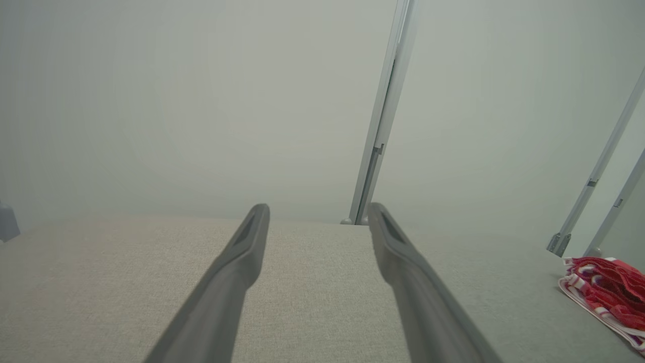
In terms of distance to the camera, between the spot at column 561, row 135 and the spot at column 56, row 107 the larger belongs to the spot at column 561, row 135.
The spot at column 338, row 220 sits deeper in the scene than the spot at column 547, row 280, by 39 cm.
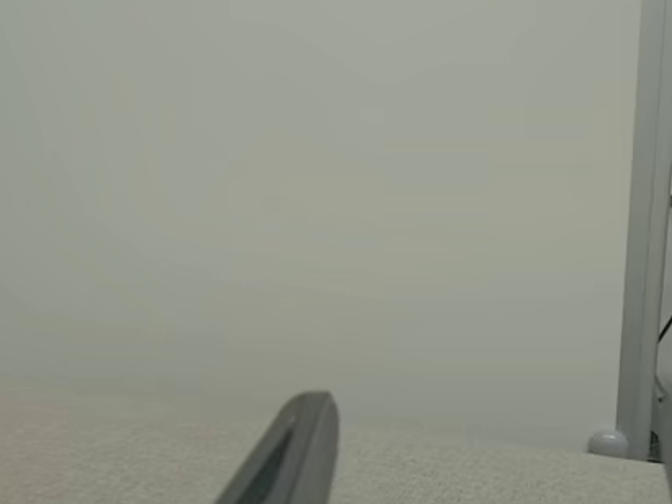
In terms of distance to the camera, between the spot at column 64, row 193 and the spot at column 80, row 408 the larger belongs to the spot at column 64, row 193.
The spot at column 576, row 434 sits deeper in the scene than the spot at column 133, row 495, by 28 cm.
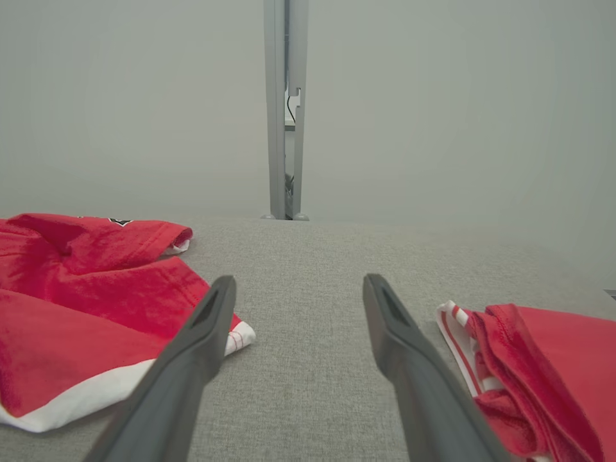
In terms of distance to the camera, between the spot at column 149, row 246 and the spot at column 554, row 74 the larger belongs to the spot at column 554, row 74.
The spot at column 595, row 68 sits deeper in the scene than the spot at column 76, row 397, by 43 cm.
